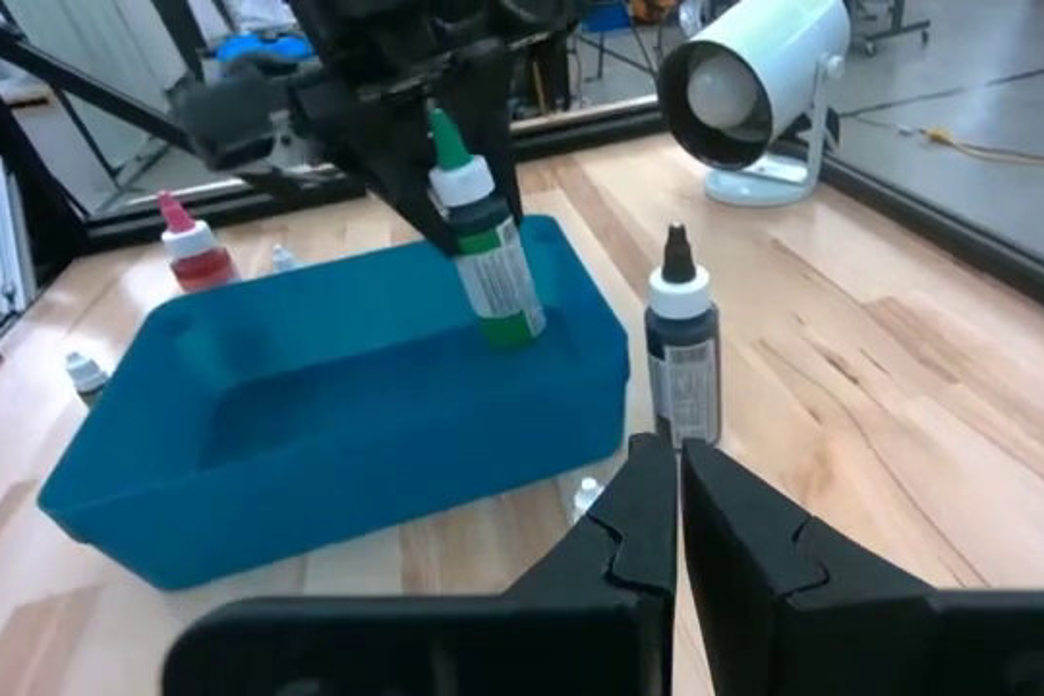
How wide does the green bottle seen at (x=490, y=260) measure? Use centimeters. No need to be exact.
3 centimeters.
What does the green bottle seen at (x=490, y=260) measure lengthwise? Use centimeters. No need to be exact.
12 centimeters.
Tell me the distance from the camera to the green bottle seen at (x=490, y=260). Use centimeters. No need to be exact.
30 centimeters.
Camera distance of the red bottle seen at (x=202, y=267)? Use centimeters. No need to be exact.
41 centimeters.
